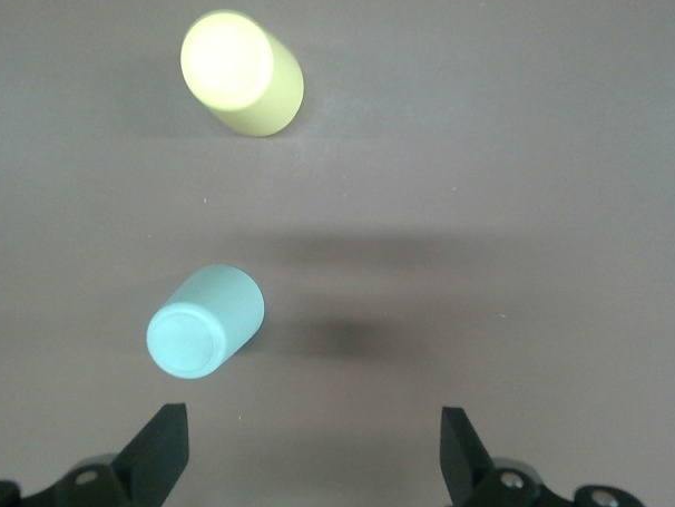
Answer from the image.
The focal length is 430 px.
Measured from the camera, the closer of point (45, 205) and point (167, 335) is point (167, 335).
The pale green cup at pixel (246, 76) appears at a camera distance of 264 millimeters.
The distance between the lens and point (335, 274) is 368 millimeters.
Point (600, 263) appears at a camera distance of 356 millimeters.
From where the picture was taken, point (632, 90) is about 330 millimeters away.
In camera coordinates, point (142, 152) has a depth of 356 millimeters.
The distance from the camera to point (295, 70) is 321 millimeters.
